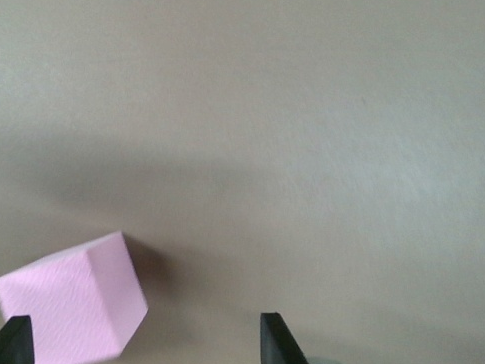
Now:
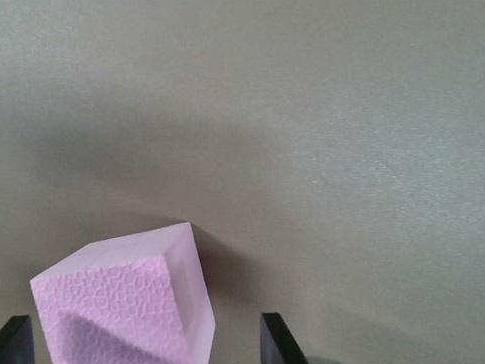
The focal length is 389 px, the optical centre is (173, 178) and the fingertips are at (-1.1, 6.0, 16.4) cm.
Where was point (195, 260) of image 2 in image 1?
[125, 259]
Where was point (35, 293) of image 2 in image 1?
out of view
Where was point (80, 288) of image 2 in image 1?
[31, 283]
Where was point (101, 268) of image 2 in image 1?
[46, 267]
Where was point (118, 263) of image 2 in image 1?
[57, 262]
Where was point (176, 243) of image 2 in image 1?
[108, 248]
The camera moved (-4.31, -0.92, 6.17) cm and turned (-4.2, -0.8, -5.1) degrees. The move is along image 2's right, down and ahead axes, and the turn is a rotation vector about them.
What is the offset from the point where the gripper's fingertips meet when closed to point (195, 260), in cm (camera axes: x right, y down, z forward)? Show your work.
Same point in image 1: (125, 259)
Lens distortion: small
Without the rotation = (125, 259) rotated by (4.2, 0.8, 5.1) degrees = (125, 225)
Disparity in x = 125 - 195 = -70 px
Pixels from centre = 125 - 173 = -48 px
Depth = (focal length × move right - pixels from centre × move ahead) / disparity = (389 × (-4.31) - (-48) × 6.17) / (-70) = (-1676.59 - (-296.16)) / (-70) = -1380.43 / (-70) = 19.7 cm
Right of the camera = (x - centre x) × depth / focal length = (195 - 173) × 19.7 / 389 = 1.1 cm
Down from the camera = (y - centre y) × depth / focal length = (260 - 178) × 19.7 / 389 = 4.2 cm
From the fingertips = (right, down, depth) - fingertips = (1.1, 4.2, 19.7) - (-1.1, 6.0, 16.4) = (2.2, -1.8, 3.3) cm
Between the fingers? no
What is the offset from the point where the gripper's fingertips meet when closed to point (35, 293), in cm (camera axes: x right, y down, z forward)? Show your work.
Same point in image 1: out of view, so can't triangulate
Depth ≈ 16.3 cm
Right of the camera = (x - centre x) × depth / focal length = (35 - 173) × 16.3 / 389 = -5.8 cm
Down from the camera = (y - centre y) × depth / focal length = (293 - 178) × 16.3 / 389 = 4.8 cm
From the fingertips = (right, down, depth) - fingertips = (-5.8, 4.8, 16.3) - (-1.1, 6.0, 16.4) = (-4.7, -1.2, -0.1) cm
Between the fingers? maybe
